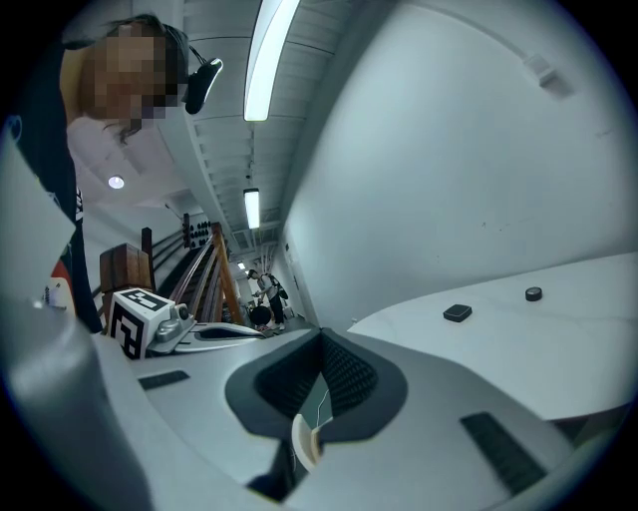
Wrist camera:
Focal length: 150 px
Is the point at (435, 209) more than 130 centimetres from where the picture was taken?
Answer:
no
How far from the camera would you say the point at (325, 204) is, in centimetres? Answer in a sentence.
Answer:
The range from the camera to the point at (325, 204) is 143.3 centimetres.
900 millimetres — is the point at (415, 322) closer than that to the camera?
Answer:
yes
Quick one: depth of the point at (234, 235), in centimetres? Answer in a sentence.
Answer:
In this image, the depth of the point at (234, 235) is roughly 313.8 centimetres.
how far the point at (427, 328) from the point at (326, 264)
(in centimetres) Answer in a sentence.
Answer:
Between the point at (427, 328) and the point at (326, 264), the distance is 140.8 centimetres.
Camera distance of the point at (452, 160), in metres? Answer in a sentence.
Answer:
The point at (452, 160) lies at roughly 0.441 metres from the camera.
